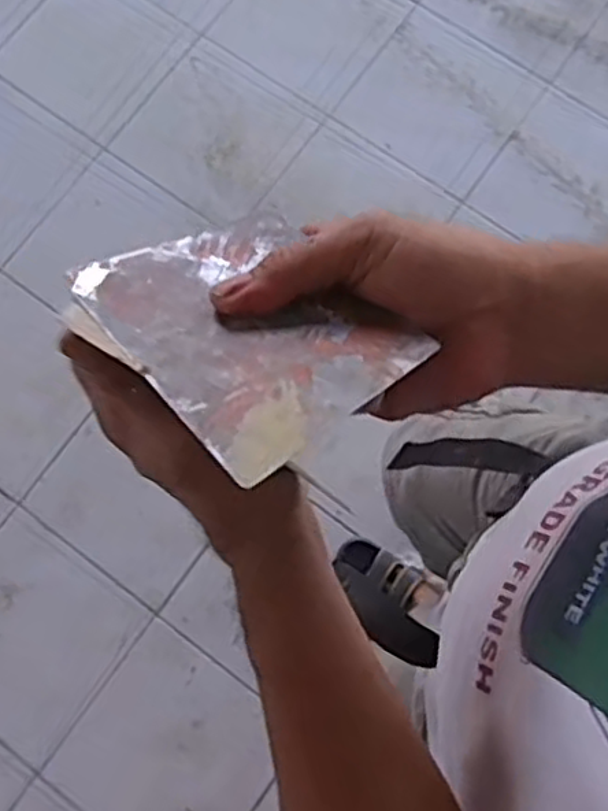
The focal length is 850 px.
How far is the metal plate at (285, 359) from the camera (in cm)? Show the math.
Edge pixels: (86, 264), (302, 461)
True size ~ 11.4 cm
Apparent size = sqrt((302 - 86)**2 + (461 - 264)**2) = 292 px
Distance from the camera = focal length * true size / apparent size = 850 * 11.4 / 292 = 33.2 cm
